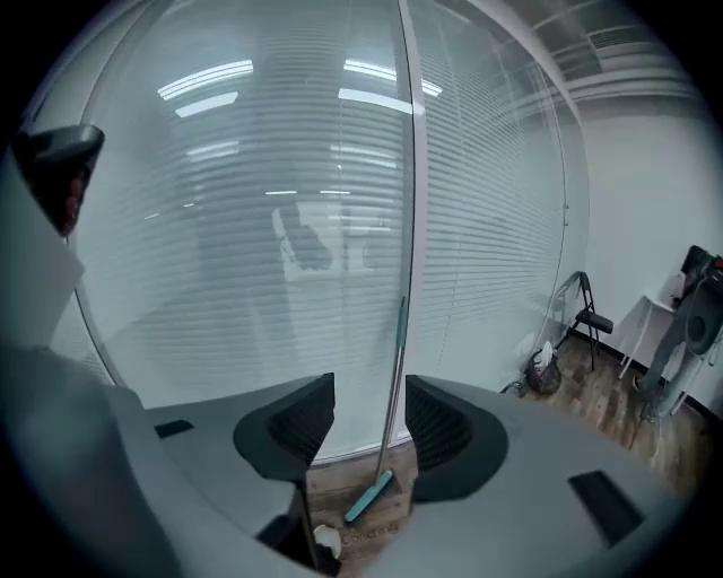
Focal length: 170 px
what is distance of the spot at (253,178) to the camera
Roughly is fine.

roughly 26 centimetres

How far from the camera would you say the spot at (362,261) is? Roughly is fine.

roughly 38 centimetres

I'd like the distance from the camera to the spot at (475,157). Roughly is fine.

roughly 35 centimetres

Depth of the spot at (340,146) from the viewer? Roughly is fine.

roughly 28 centimetres

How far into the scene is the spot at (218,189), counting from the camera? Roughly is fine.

roughly 25 centimetres

